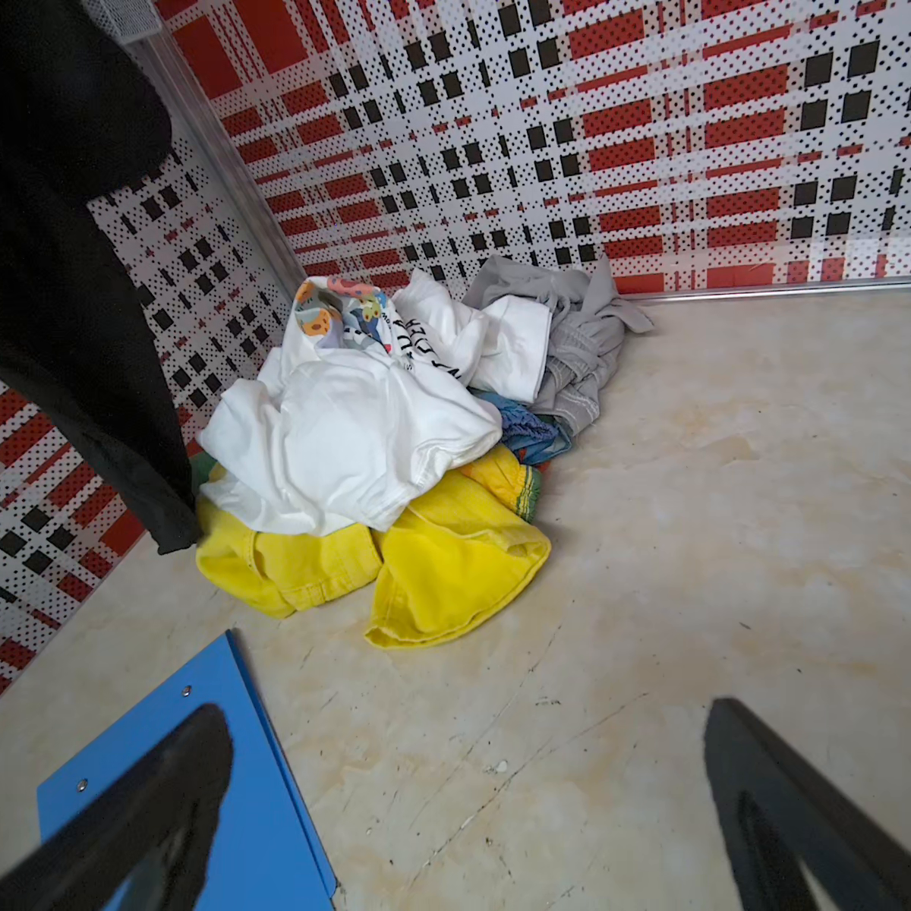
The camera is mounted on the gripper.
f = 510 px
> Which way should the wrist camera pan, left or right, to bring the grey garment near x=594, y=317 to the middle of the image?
Right.
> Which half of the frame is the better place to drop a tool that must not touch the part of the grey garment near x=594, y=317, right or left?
Left.
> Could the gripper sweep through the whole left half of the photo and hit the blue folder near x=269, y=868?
Yes.
